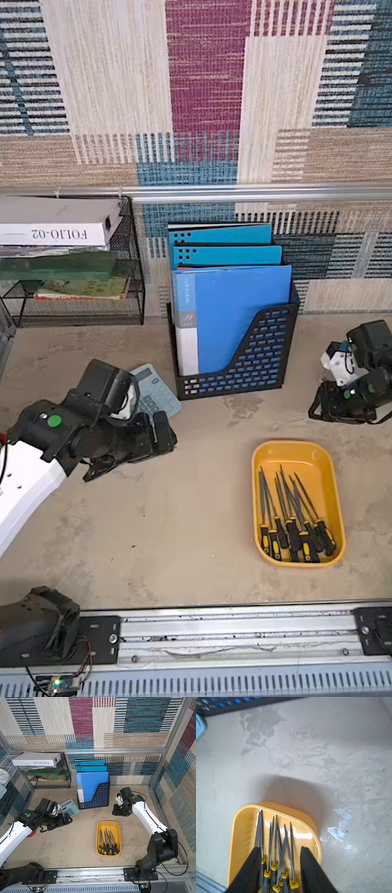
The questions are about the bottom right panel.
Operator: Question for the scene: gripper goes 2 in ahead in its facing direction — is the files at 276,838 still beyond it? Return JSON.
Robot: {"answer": true}
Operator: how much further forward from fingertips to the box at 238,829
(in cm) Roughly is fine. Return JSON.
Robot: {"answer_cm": 12}
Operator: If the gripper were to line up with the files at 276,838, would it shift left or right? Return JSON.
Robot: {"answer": "left"}
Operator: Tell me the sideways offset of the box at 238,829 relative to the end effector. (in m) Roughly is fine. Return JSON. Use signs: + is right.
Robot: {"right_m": -0.09}
